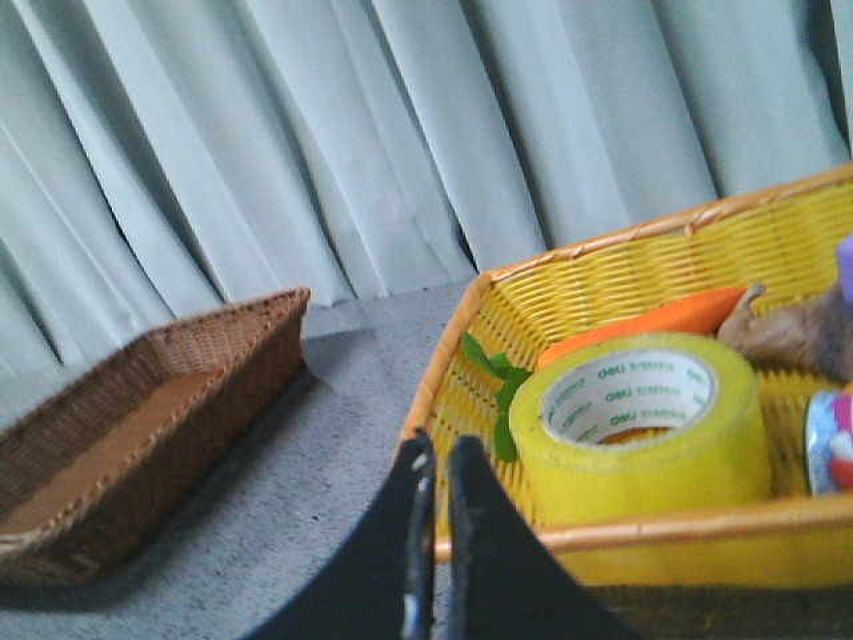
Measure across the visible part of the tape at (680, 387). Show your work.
Actual size: about 10.5 cm
Edges: (514, 438), (760, 411)
Size in pixels = sqrt((760 - 514)^2 + (438 - 411)^2) = 247 px
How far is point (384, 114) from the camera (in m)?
0.627
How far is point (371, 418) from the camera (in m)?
0.494
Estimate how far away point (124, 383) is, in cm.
67.2
